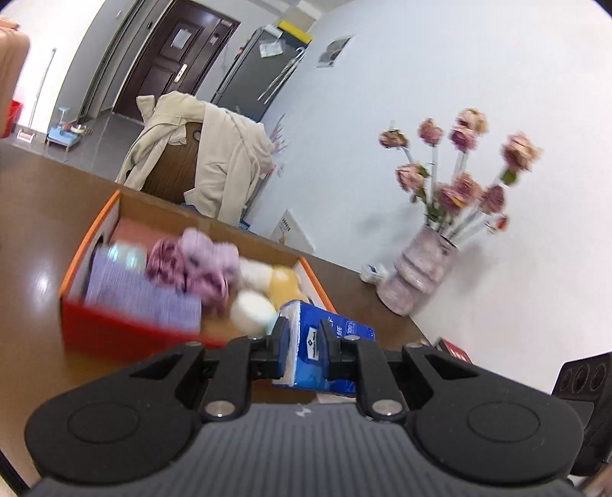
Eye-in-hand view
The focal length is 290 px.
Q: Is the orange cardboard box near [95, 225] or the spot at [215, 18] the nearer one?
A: the orange cardboard box near [95, 225]
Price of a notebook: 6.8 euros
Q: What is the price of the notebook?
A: The notebook costs 6.8 euros.
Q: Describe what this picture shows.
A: A black gripper reaches over a brown table holding an open box of assorted items, with a vase of flowers by the wall and a door in the background.
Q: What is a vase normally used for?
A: Holding flowers
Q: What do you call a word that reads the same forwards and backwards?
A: A palindrome
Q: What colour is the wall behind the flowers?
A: The wall behind the flowers is white.
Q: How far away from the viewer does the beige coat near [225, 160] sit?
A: 3.3ft
